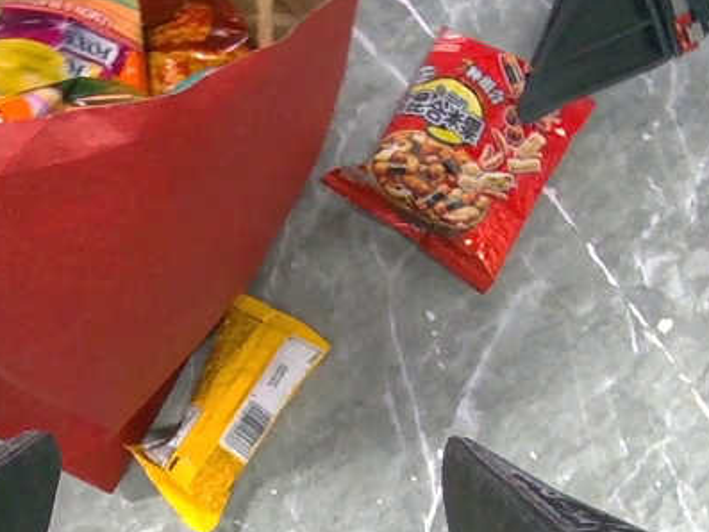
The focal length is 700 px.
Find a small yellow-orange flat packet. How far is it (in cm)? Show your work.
Position in the image: (229, 407)
Edge pixels: (164, 499), (284, 313)
Span in the image = sqrt((284 - 164)^2 + (499 - 313)^2) = 221 px
Physical span: about 12.8 cm
Depth = focal length * physical span / span in the image = 700 * 12.8 / 221 = 40.5 cm
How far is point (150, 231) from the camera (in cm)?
22.5
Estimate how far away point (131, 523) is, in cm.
40.7
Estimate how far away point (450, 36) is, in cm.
42.6
